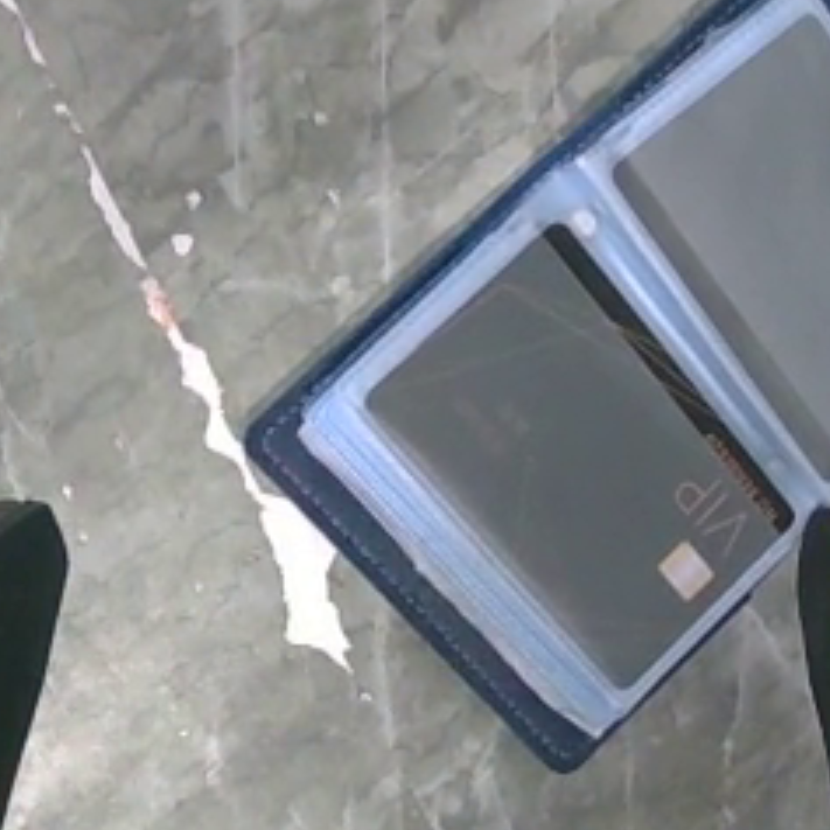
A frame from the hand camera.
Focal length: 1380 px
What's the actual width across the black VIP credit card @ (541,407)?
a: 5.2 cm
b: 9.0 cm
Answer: a
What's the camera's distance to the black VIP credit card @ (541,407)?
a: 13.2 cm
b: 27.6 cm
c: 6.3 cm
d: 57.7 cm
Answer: b
